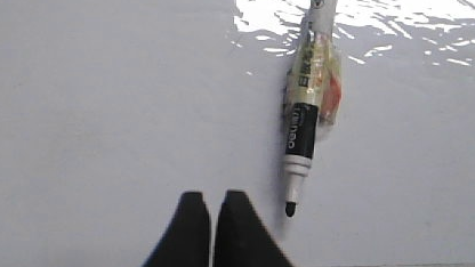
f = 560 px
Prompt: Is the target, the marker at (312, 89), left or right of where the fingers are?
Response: right

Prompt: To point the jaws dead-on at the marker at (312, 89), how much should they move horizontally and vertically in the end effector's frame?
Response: 5.5cm right; 4.1cm down

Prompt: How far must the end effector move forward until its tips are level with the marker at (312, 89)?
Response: 17.6cm

